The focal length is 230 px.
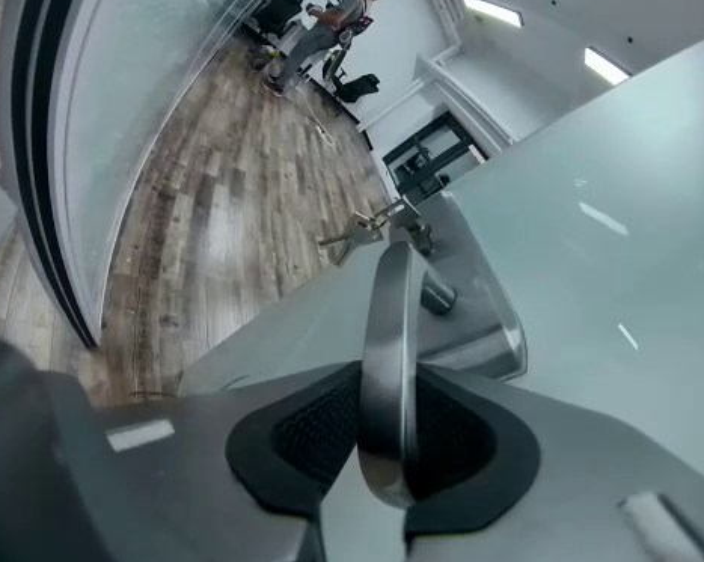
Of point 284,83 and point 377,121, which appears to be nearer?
point 284,83

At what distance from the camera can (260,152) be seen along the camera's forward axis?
1589mm

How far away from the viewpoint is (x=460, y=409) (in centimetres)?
6.8

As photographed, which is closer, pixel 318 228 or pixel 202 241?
pixel 202 241

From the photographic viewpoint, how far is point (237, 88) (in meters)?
1.62

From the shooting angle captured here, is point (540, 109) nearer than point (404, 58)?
Yes

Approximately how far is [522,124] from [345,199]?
253.8 cm

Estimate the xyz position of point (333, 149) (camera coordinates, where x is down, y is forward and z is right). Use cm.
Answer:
(-162.4, 259.2, -27.1)

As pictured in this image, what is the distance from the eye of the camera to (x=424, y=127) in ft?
10.65

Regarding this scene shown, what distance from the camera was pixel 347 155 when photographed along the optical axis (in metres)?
2.83

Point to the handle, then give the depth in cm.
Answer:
(394, 330), 9.9 cm

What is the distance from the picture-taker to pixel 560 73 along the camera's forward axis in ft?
4.65

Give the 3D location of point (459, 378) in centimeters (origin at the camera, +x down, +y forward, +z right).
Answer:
(4.1, 8.3, 4.2)

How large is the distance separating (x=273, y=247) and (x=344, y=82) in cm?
334.9

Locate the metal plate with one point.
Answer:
(477,308)

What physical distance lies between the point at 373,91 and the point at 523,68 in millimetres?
2394

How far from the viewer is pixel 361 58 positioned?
8.447 feet

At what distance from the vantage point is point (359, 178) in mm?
2813

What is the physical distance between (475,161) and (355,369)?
3.74 metres
